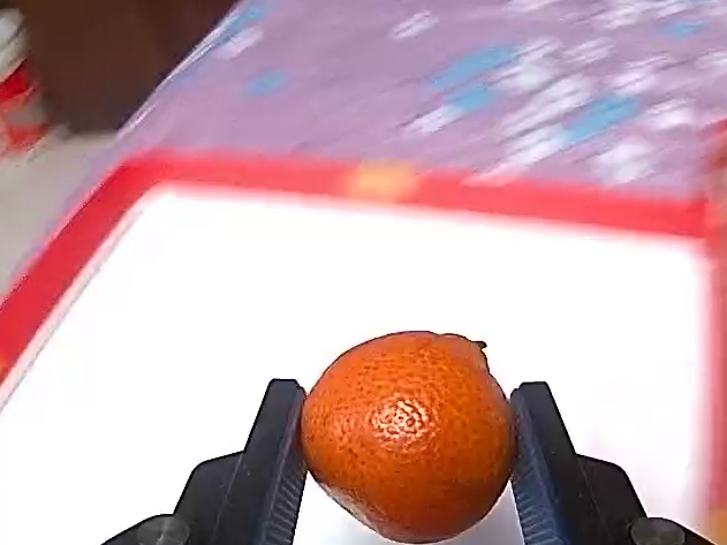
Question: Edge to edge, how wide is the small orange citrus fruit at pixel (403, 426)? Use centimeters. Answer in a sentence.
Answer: The small orange citrus fruit at pixel (403, 426) is roughly 3.2 centimeters across.

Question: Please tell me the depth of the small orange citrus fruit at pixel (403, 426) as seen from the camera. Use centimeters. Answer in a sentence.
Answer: The estimated depth of the small orange citrus fruit at pixel (403, 426) from the camera is 10.2 centimeters.

